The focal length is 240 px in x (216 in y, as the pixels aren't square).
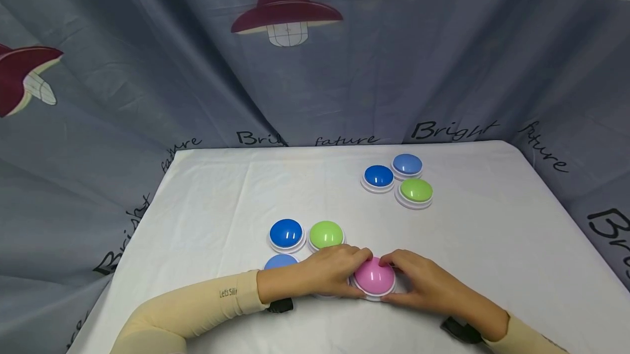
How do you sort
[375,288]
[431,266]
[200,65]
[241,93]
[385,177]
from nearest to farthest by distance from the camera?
1. [431,266]
2. [375,288]
3. [200,65]
4. [241,93]
5. [385,177]

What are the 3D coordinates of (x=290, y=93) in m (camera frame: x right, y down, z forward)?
(-0.057, -0.217, 0.552)

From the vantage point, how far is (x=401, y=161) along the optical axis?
0.647 meters

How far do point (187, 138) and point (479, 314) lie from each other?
0.812 m

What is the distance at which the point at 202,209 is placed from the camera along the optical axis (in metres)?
0.602

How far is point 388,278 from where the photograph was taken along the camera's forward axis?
0.442 metres

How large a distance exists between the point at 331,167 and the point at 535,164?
53.9 cm

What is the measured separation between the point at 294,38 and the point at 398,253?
19.48 inches

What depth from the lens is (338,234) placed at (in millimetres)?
529

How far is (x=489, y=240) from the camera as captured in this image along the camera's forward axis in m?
0.502

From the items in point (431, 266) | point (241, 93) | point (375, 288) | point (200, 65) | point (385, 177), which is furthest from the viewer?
point (385, 177)

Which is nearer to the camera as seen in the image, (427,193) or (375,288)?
(375,288)

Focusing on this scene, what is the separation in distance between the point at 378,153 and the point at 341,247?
0.381m

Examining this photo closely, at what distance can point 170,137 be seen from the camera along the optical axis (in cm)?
69.8

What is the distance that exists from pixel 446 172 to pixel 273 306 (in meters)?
0.549

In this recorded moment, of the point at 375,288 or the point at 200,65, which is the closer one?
the point at 375,288

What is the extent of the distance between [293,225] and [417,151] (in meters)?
0.439

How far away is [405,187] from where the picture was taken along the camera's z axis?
59.2 cm

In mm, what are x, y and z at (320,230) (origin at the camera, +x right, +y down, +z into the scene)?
(11, 134, 528)

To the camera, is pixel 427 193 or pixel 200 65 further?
pixel 427 193

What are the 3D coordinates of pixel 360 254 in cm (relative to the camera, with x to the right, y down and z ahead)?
(7.9, 14.9, 41.3)

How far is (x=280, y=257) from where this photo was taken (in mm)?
486

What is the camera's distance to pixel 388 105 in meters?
0.617
